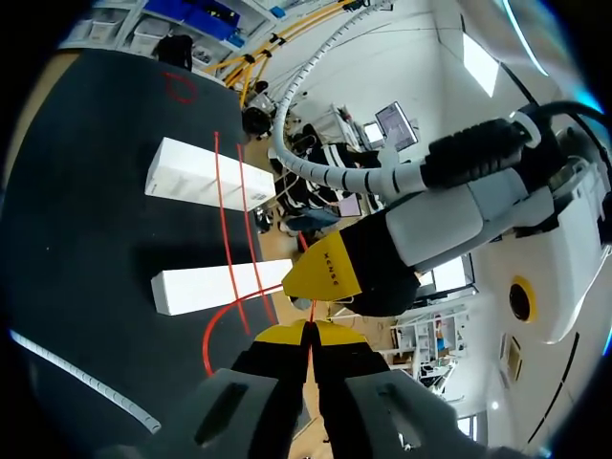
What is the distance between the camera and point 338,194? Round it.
115 cm

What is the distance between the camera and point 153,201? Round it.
31 cm

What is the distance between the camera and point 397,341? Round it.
377 cm

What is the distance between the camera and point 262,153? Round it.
196 cm

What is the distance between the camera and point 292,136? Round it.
244 cm

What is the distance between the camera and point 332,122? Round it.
247 cm

